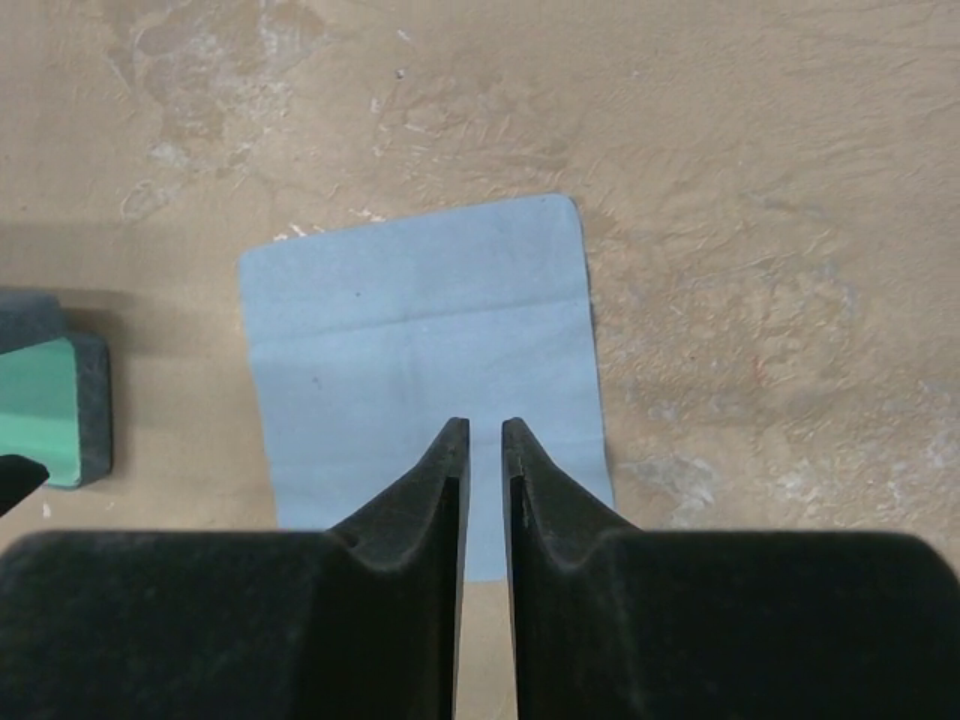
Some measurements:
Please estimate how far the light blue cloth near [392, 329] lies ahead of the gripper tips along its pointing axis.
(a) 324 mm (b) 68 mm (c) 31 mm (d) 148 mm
(b) 68 mm
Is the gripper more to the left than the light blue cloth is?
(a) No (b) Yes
(a) No
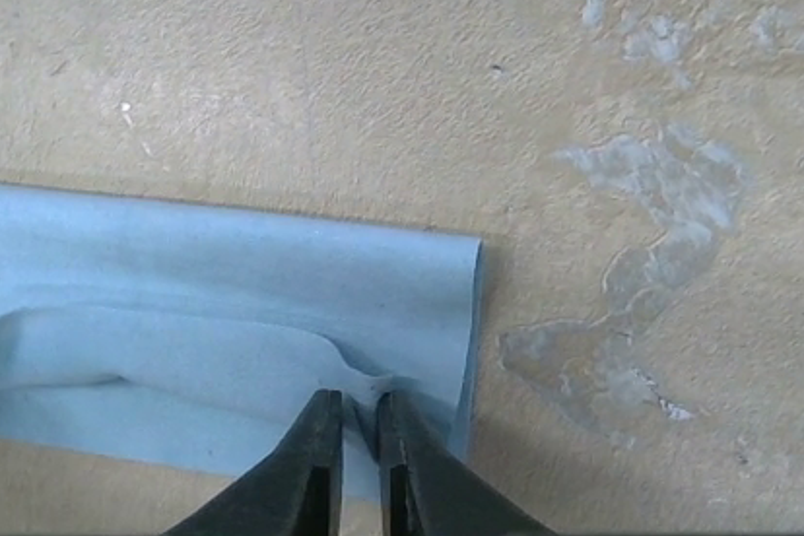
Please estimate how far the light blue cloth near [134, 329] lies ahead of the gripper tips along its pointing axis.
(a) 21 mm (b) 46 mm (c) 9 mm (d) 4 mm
(a) 21 mm
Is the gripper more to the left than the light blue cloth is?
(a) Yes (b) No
(b) No
